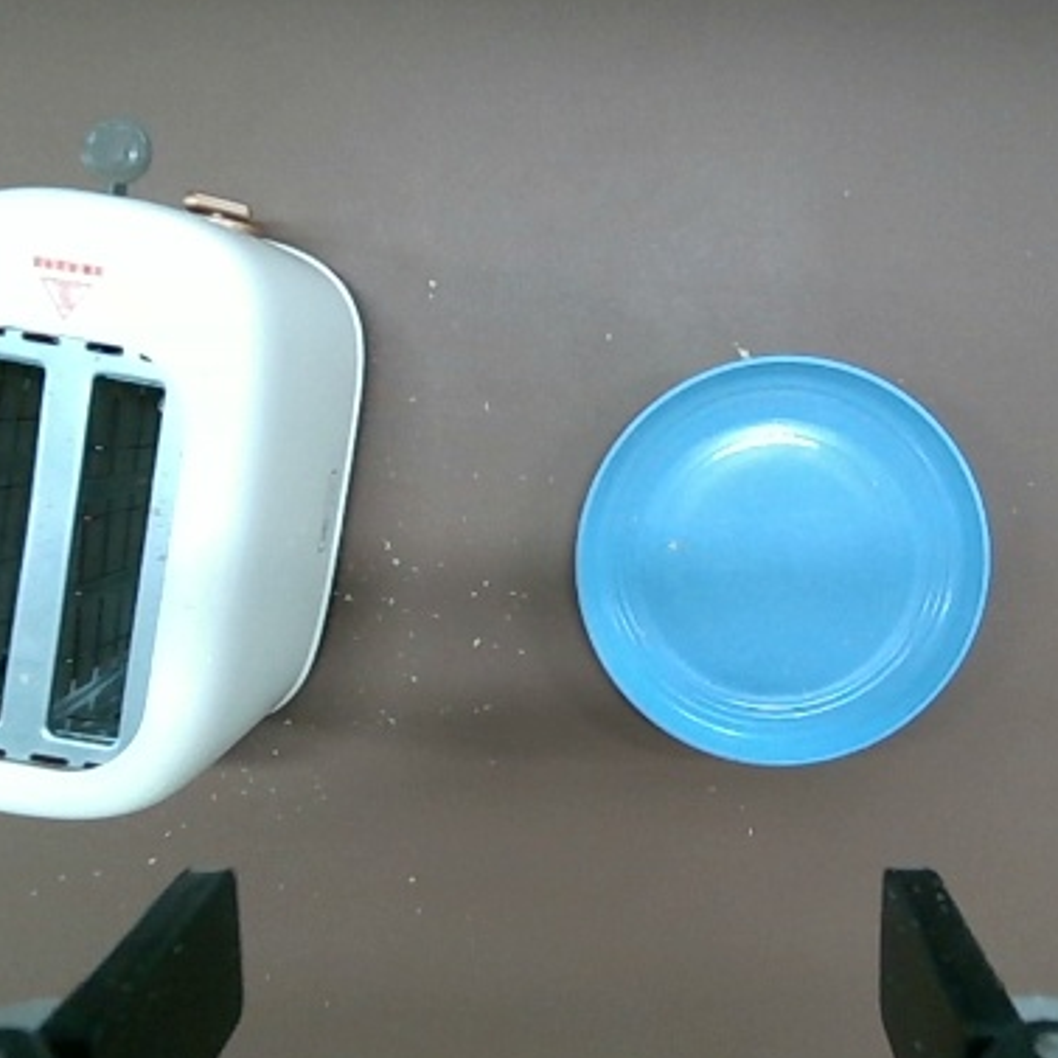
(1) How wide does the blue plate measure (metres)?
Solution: 0.199
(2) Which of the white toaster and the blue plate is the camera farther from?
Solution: blue plate
